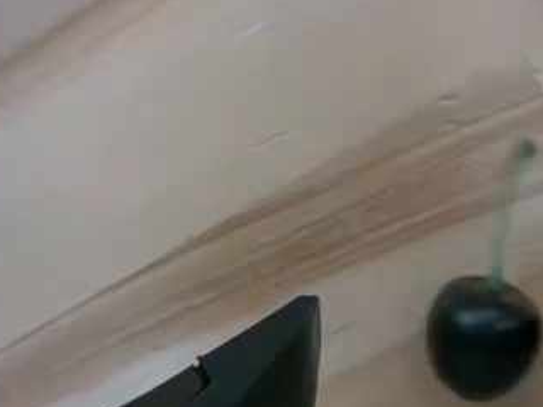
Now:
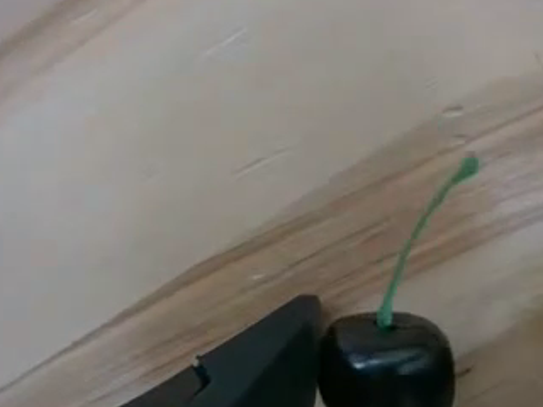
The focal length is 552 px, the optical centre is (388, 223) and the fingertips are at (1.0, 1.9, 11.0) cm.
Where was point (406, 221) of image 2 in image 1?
[402, 195]
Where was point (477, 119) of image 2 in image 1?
[469, 108]
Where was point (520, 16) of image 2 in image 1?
[508, 25]
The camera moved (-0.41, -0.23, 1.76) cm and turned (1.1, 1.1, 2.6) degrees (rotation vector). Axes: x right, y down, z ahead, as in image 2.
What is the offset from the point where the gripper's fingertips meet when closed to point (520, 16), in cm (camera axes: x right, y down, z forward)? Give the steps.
In image 1: (508, 25)
Lens distortion: small
Corrected for the turn = (508, 25) rotated by (-1.1, -1.1, -2.6) degrees = (487, 33)
Disparity in x = 487 - 520 = -33 px
Pixels from centre = 487 - 388 = 99 px
Depth = (focal length × move right - pixels from centre × move ahead) / disparity = (552 × (-0.41) - 99 × 1.76) / (-33) = (-226.32 - 174.24) / (-33) = -400.56 / (-33) = 12.1 cm
Right of the camera = (x - centre x) × depth / focal length = (520 - 388) × 12.1 / 552 = 2.9 cm
Down from the camera = (y - centre y) × depth / focal length = (16 - 223) × 12.1 / 552 = -4.5 cm
From the fingertips = (right, down, depth) - fingertips = (2.9, -4.5, 12.1) - (1.0, 1.9, 11.0) = (1.9, -6.4, 1.1) cm
Would the fingertips close on that exact spot? no
